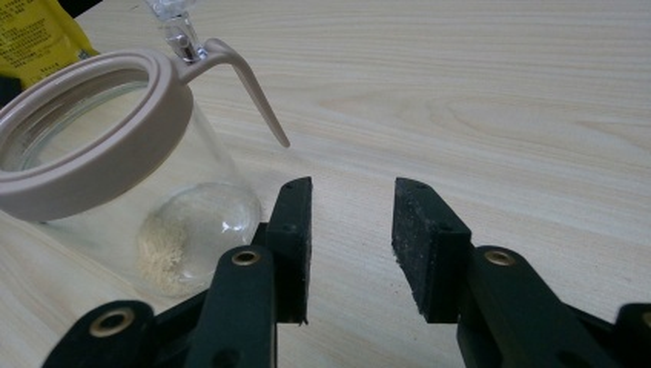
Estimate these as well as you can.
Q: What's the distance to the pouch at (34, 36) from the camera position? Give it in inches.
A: Approximately 10.3 in
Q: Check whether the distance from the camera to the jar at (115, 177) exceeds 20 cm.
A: Nope
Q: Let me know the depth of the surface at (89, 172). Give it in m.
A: Approximately 0.101 m
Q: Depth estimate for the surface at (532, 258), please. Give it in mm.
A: Approximately 145 mm
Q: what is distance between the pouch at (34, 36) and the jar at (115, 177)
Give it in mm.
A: Approximately 251 mm
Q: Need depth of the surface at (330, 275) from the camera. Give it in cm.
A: Approximately 16.1 cm
